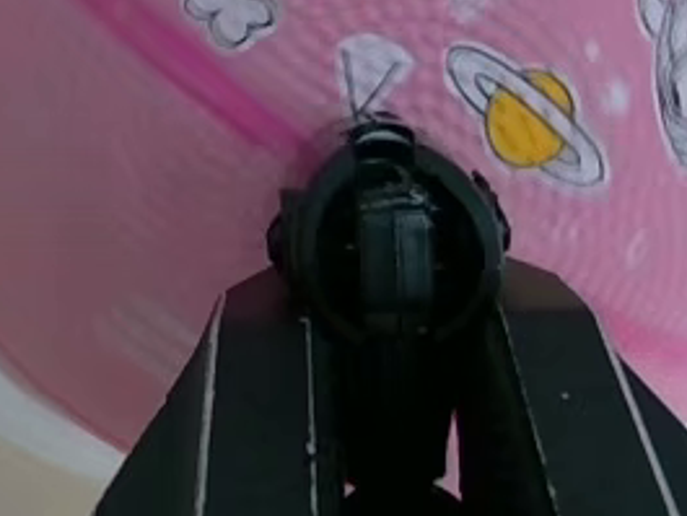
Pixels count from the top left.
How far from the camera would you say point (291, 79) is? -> I'd estimate 95 millimetres.
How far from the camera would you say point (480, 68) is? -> I'd estimate 97 millimetres.
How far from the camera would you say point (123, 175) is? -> I'd estimate 102 millimetres.
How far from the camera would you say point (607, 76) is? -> I'd estimate 104 millimetres.
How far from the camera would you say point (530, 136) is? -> I'd estimate 100 millimetres.
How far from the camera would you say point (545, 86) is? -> I'd estimate 100 millimetres.
